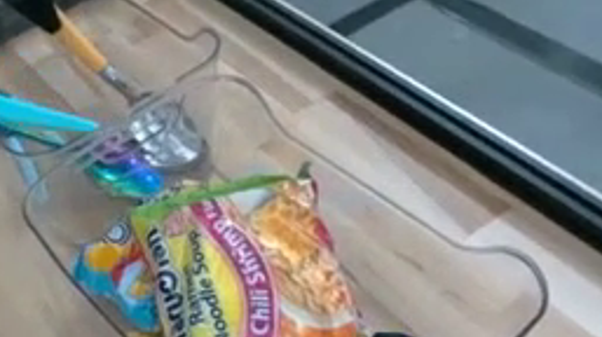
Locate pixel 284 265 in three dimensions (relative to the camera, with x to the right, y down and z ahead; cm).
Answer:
(-1.0, 5.1, 40.8)

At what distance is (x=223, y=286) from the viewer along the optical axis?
0.40 meters

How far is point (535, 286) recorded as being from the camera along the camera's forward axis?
0.51 metres

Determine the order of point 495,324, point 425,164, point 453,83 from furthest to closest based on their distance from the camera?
point 453,83
point 425,164
point 495,324

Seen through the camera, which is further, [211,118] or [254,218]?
[211,118]

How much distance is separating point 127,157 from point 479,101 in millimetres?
1473

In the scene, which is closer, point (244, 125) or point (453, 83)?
point (244, 125)

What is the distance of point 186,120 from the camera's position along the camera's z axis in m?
0.62

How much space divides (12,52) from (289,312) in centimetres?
45.3

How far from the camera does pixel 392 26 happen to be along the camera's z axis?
7.132 feet

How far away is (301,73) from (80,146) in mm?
196

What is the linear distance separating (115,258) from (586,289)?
291 millimetres

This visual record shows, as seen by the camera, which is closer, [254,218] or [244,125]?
[254,218]

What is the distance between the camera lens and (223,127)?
62.6 cm

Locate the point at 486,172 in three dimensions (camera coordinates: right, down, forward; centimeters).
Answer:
(12.5, 0.4, 58.0)

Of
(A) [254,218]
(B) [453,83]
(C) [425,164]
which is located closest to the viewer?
(A) [254,218]

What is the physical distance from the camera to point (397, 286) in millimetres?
513

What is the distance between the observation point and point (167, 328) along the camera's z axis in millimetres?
400

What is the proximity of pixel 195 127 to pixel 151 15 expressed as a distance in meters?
0.18

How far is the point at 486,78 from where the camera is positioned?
2.02m

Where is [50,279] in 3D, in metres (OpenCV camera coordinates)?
(-0.176, 0.078, 0.517)

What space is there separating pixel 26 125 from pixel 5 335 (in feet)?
0.68

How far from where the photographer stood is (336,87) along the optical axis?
0.66 m
